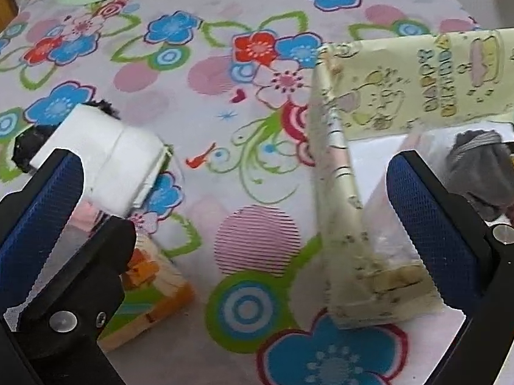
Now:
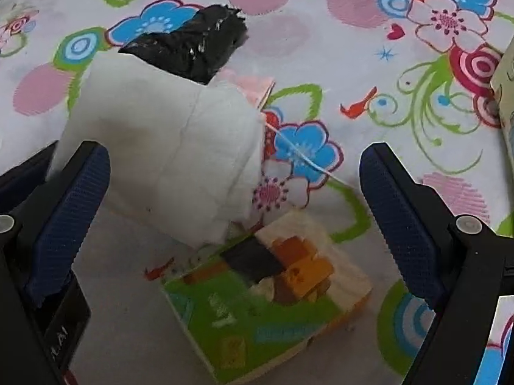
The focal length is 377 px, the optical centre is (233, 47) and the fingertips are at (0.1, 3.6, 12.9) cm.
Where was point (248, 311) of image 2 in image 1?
[110, 294]
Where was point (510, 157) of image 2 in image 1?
[317, 189]
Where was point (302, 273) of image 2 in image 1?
[139, 271]
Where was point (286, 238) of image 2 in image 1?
[134, 250]
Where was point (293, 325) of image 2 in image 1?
[133, 304]
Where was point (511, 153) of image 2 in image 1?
[316, 186]
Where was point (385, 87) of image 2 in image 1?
[222, 142]
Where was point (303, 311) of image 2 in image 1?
[139, 295]
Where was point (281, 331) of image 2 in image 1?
[125, 308]
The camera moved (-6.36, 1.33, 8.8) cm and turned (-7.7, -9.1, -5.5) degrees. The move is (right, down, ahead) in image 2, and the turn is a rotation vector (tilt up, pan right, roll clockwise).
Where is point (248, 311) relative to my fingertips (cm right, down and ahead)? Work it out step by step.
In image 1: (110, 294)
Lens distortion: too large to triangulate
Depth: about 11.8 cm
Right of the camera: about 0.6 cm
Down from the camera: about 10.1 cm
Offset = (right, down, depth) - fingertips = (0.6, 10.1, 11.8) - (0.1, 3.6, 12.9) = (0.5, 6.5, -1.1) cm
Would closing now pinch that exact spot? no
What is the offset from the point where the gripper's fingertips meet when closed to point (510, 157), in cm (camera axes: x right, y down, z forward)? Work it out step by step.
In image 1: (317, 189)
Lens distortion: too large to triangulate
Depth: about 16.2 cm
Right of the camera: about 15.5 cm
Down from the camera: about 6.1 cm
Offset = (right, down, depth) - fingertips = (15.5, 6.1, 16.2) - (0.1, 3.6, 12.9) = (15.4, 2.5, 3.3) cm
Would closing now pinch that exact spot? no
